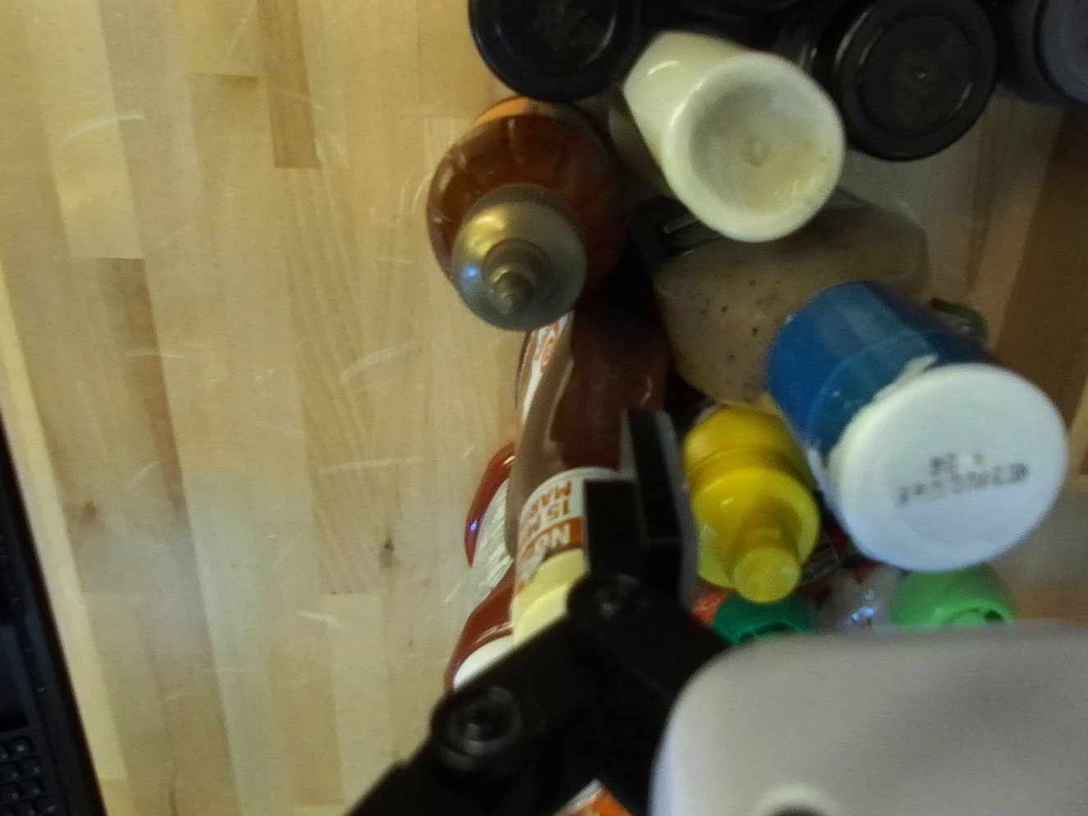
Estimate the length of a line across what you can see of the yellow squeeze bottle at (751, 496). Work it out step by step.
Physical span ≈ 6.0 cm
Endpoints: (738, 404), (768, 603)
Span in pixels = √((768 − 738)² + (603 − 404)²) = 201 px
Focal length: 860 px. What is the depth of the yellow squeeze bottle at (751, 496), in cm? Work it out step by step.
Distance from the camera = focal length × physical span ÷ span in pixels = 860 × 6.0 ÷ 201 = 25.7 cm
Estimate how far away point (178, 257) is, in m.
0.344
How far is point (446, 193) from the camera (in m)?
0.228
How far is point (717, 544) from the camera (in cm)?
23.5
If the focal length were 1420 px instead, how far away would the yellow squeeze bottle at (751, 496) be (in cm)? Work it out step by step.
Distance from the camera = focal length × physical span ÷ span in pixels = 1420 × 6.0 ÷ 201 = 42.4 cm
